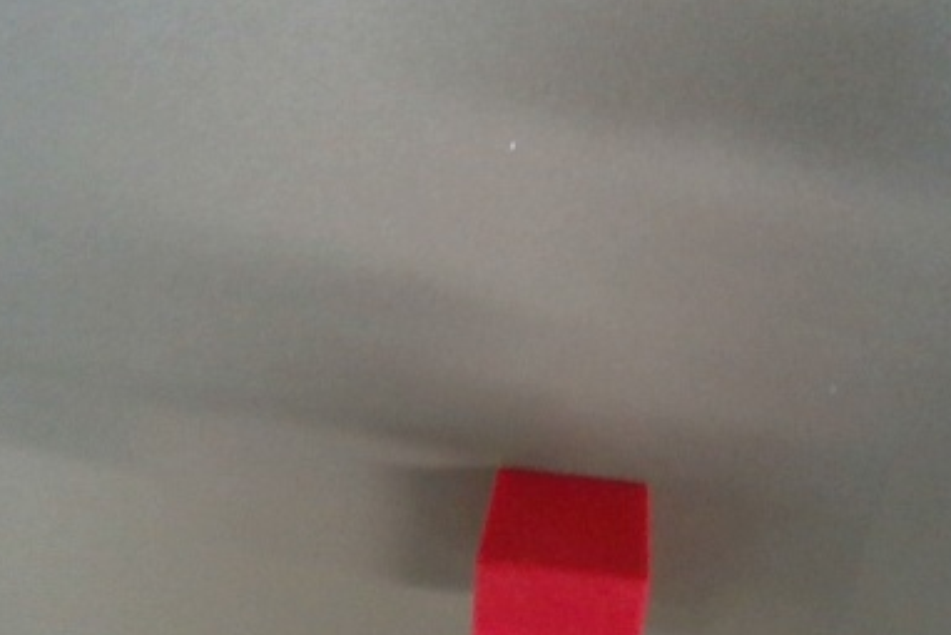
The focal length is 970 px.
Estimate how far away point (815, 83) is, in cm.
17.7
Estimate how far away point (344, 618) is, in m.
0.235
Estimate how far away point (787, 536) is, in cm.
21.7
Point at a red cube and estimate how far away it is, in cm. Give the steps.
Position in the image: (563, 583)
Endpoints: (475, 578), (648, 597)
Span in pixels = sqrt((648 - 475)**2 + (597 - 578)**2) = 174 px
Real span ~ 3.3 cm
Depth = focal length * real span / span in pixels = 970 * 3.3 / 174 = 18.4 cm
